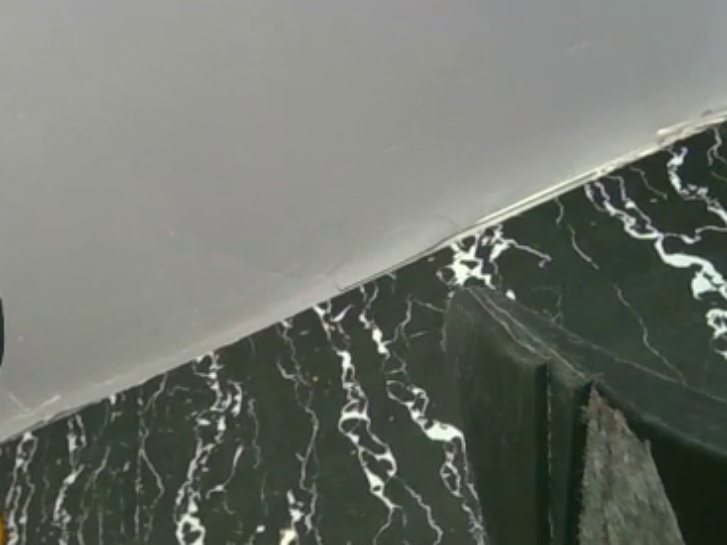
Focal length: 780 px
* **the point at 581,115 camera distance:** 0.685 metres.
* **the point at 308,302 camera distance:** 0.736 metres.
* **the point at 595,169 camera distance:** 0.703 metres.
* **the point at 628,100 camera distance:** 0.684 metres.
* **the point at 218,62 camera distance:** 0.582 metres.
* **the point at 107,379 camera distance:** 0.770 metres.
